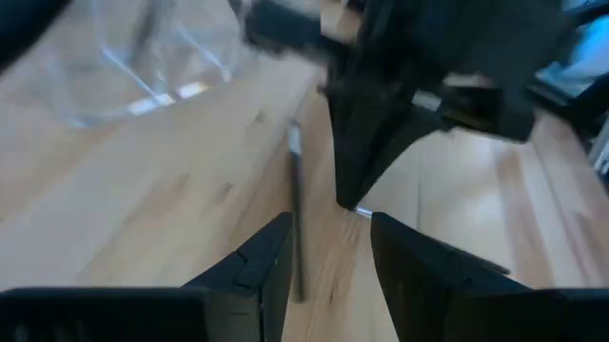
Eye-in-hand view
**Question:** how much further is the point at (0, 153) than the point at (45, 271) from the cam
Answer in mm.
**Answer:** 22 mm

**Question:** Measure how much further back the point at (541, 92) is relative to the point at (464, 166).
A. 183 mm B. 87 mm
**Answer:** A

**Question:** Please give distance of the point at (464, 166) from the point at (541, 92).
A. 311 mm B. 1222 mm C. 616 mm D. 2423 mm
**Answer:** A

